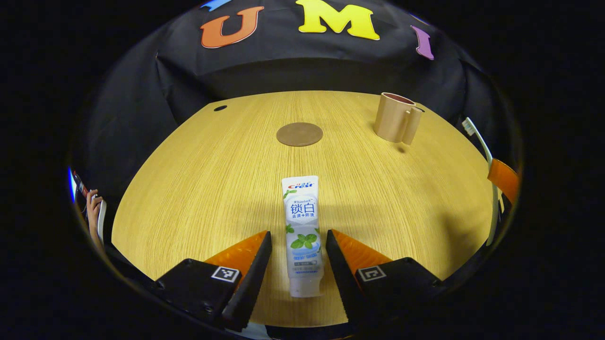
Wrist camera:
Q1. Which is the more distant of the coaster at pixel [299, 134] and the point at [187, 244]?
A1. The coaster at pixel [299, 134], it's more distant.

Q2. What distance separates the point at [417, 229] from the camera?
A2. The point at [417, 229] sits about 0.138 m away.

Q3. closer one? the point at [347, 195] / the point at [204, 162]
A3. Looks like the point at [347, 195].

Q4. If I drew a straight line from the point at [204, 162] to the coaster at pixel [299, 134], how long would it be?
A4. That's roughly 0.197 m.

